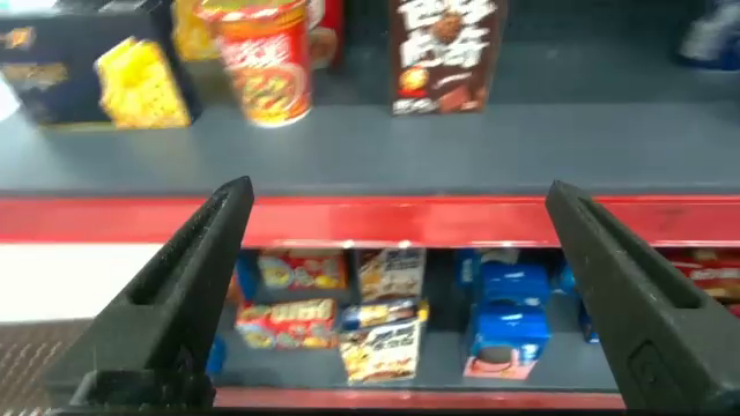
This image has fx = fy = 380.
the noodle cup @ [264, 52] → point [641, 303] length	11.7 inches
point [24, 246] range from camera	12.3 inches
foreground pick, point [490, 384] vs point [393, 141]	point [393, 141]
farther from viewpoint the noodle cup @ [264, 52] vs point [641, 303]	the noodle cup @ [264, 52]
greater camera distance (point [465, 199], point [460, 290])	point [460, 290]
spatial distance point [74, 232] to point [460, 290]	22.0 inches
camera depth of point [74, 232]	11.9 inches
